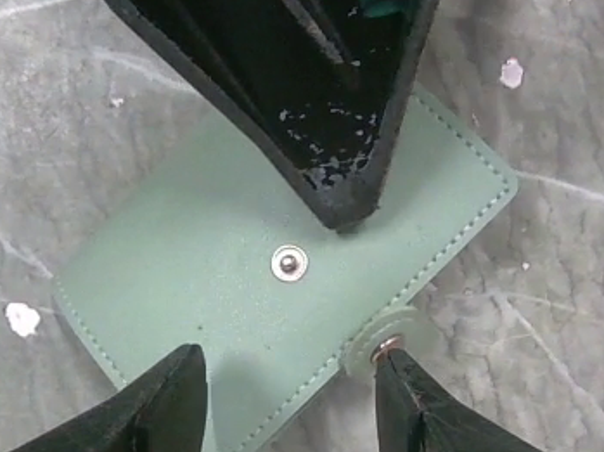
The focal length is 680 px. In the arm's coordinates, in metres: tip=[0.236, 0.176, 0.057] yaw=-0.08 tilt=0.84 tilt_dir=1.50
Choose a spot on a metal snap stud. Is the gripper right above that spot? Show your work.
Metal snap stud: pixel (289, 260)
Spot straight below the gripper: (303, 345)
Gap right in the image ≈ -0.004 m
Gap up in the image ≈ 0.020 m
Image right, in the arm's axes = (cos(yaw), sin(yaw)) = (cos(-0.08), sin(-0.08)) = (0.997, -0.080)
Image up, in the arm's axes = (-sin(yaw), cos(yaw)) = (0.080, 0.997)
Move = gap right × image right + gap up × image up = -0.004 × (0.997, -0.080) + 0.020 × (0.080, 0.997) = (-0.002, 0.020) m
New position = tip + move = (0.236, 0.176) + (-0.002, 0.020) = (0.234, 0.196) m
Distance to move = √((-0.002)² + 0.020²) = 0.02010 m
Lined up (within 0.02 m)? 0.02010 ≥ 0.02, so no
